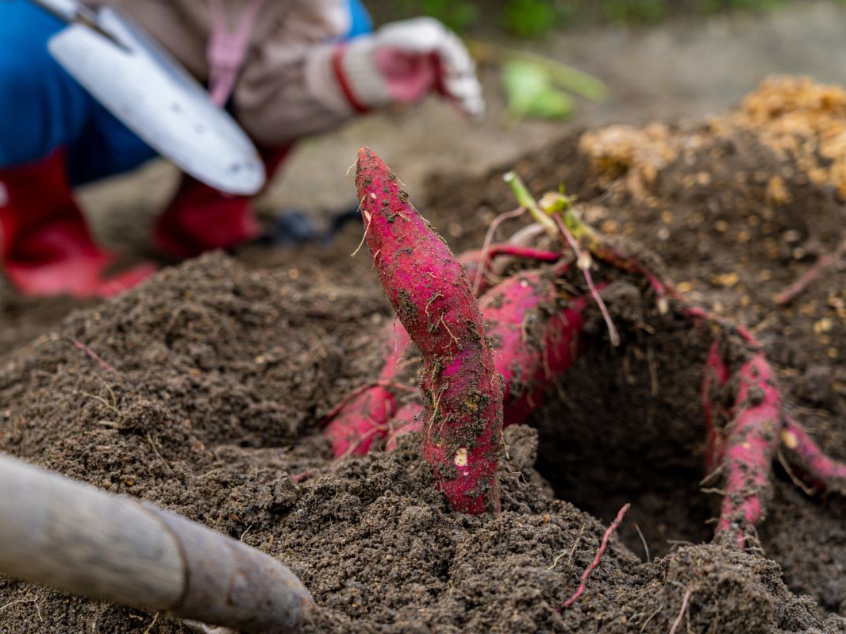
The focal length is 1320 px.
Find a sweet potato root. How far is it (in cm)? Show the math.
Location: (439, 339)
Edges: (370, 151), (493, 510)
Apparent size = √((493 - 370)² + (510 - 151)²) = 379 px
Real size ≈ 21.4 cm
Depth = focal length × real size / apparent size = 1320 × 21.4 / 379 = 74.5 cm
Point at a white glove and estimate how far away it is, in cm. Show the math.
Location: (410, 67)
Edges: (336, 61), (474, 72)
Apparent size = √((474 - 336)² + (72 - 61)²) = 138 px
Real size ≈ 13.5 cm
Depth = focal length × real size / apparent size = 1320 × 13.5 / 138 = 129.1 cm
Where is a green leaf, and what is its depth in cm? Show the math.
Location: (534, 91)
Edges: (501, 70), (568, 116)
Apparent size = √((568 - 501)² + (116 - 70)²) = 81 px
Real size ≈ 10.7 cm
Depth = focal length × real size / apparent size = 1320 × 10.7 / 81 = 174.4 cm
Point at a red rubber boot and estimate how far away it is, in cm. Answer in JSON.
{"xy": [48, 233], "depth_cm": 127.2}
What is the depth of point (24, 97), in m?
1.161
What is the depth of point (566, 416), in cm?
95.6
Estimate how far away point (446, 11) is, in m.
1.834
